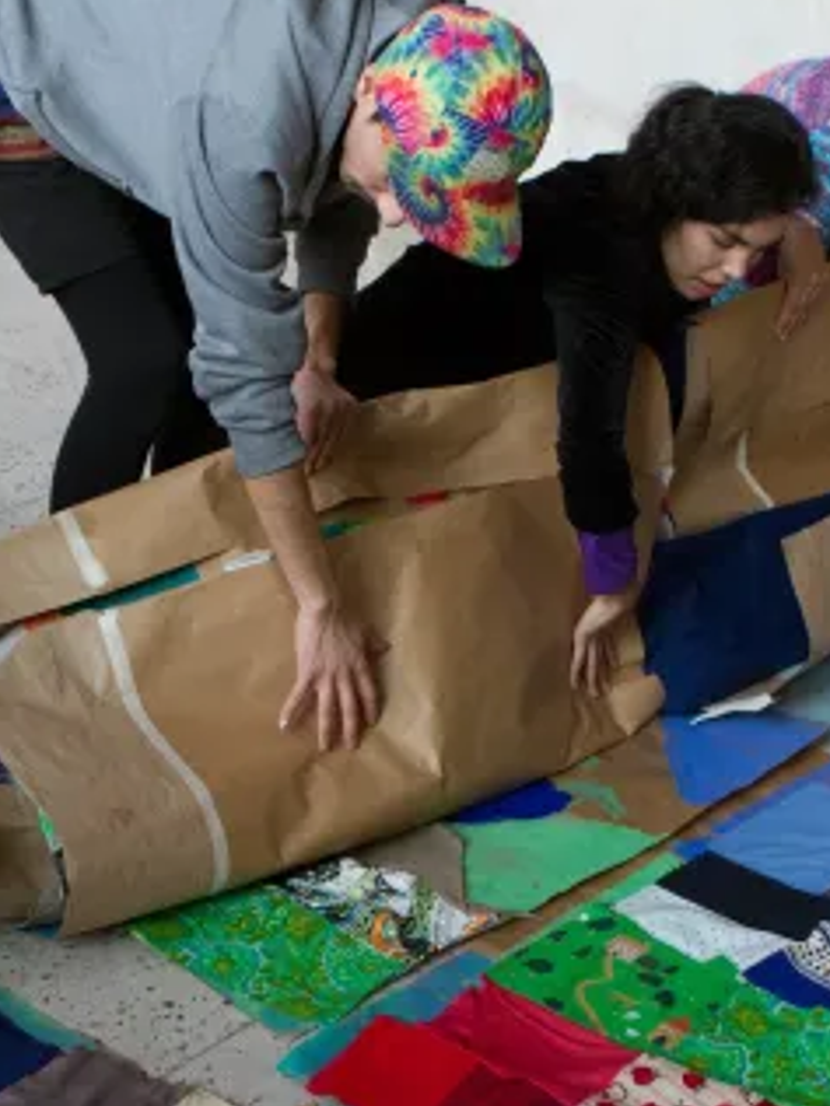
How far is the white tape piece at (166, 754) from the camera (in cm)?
176.6
